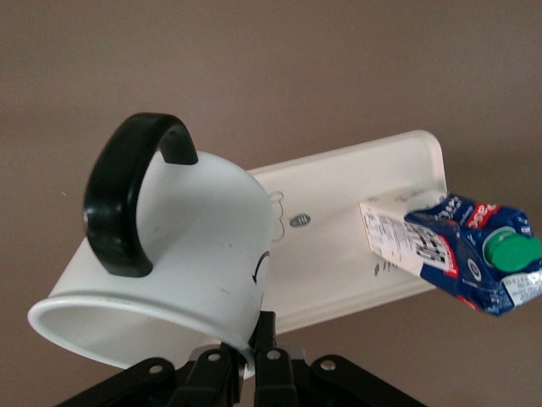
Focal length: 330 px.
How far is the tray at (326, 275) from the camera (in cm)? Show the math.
Actual span ≈ 22.3 cm
Opposite edges: (333, 151), (370, 307)
Apparent span = √((370 - 333)² + (307 - 151)²) = 160 px
Depth = focal length × actual span / apparent span = 330 × 22.3 / 160 = 46.0 cm
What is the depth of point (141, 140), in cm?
9.9
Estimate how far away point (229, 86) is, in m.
0.393
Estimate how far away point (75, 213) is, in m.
0.390
